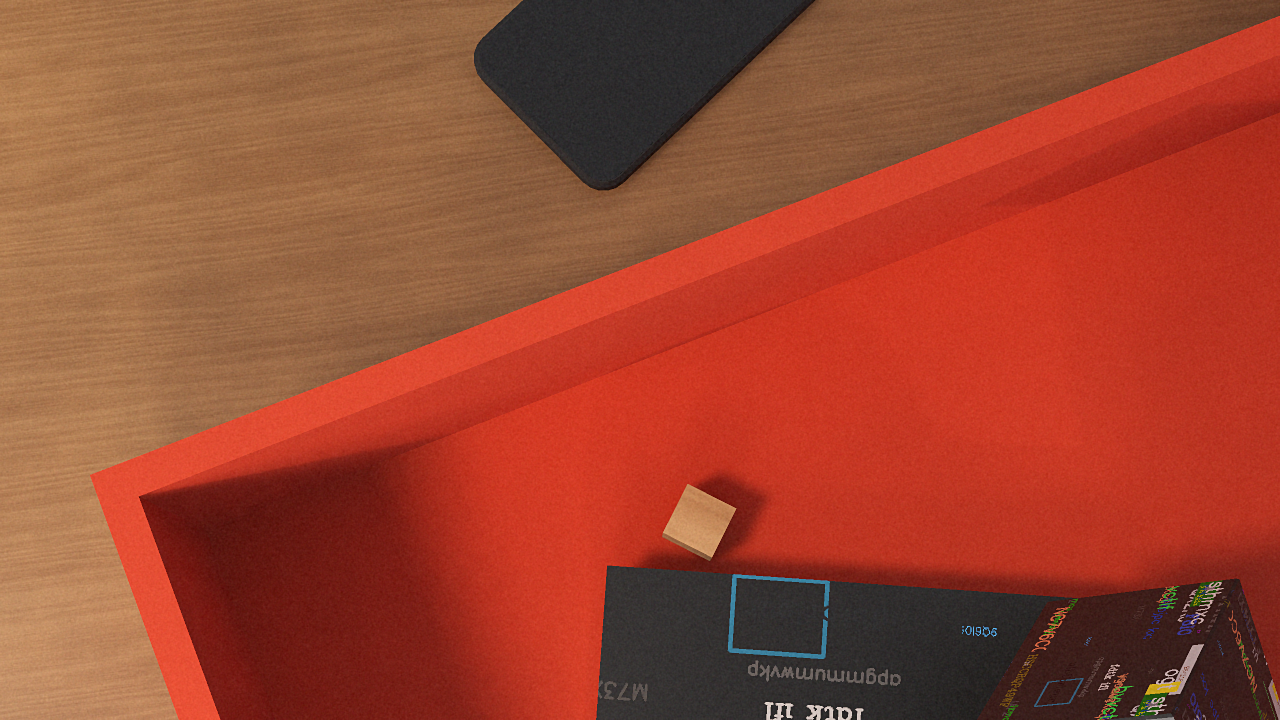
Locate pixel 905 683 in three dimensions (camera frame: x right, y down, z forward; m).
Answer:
(0.085, 0.104, 0.786)

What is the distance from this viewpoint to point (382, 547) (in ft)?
2.662

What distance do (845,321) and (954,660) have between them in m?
0.120

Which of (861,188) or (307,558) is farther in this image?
(307,558)

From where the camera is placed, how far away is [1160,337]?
32.48 inches

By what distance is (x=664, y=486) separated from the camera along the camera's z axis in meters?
0.816

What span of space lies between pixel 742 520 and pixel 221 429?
0.195 metres

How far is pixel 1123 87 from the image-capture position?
2.353ft

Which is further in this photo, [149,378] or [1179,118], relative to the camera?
[149,378]

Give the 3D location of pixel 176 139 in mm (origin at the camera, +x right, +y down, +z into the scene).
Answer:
(-158, -75, 834)

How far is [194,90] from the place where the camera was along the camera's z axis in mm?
837

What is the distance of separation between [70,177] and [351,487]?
0.144 m

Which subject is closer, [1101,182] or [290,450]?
[290,450]

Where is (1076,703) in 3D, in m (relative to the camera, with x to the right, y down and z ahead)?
(0.123, 0.097, 0.691)

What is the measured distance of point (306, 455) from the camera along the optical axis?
741mm

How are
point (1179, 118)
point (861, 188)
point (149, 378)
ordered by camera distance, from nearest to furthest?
point (861, 188) → point (1179, 118) → point (149, 378)

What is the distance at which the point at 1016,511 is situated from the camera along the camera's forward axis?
32.11 inches

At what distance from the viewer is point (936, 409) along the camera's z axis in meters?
0.820

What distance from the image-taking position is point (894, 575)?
81.2 cm

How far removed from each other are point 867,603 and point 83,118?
312 mm

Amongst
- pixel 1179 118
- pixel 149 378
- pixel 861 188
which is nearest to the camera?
pixel 861 188

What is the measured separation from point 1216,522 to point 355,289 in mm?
299

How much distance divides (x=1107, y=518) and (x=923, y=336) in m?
0.086
